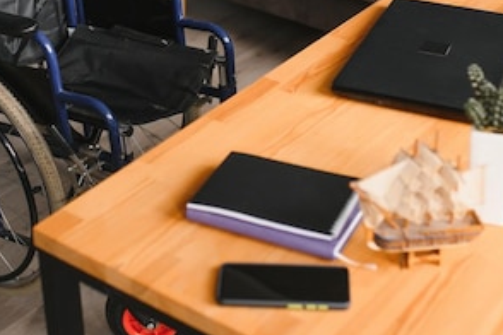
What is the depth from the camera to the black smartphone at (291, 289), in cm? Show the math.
Edges: (215, 284), (350, 288)
True span parallel to the image plane ≈ 17.5 cm
Apparent span = √((350 − 215)² + (288 − 284)²) = 135 px
Focal length ≈ 1070 px
Distance = focal length × true span / apparent span = 1070 × 17.5 / 135 = 138.7 cm
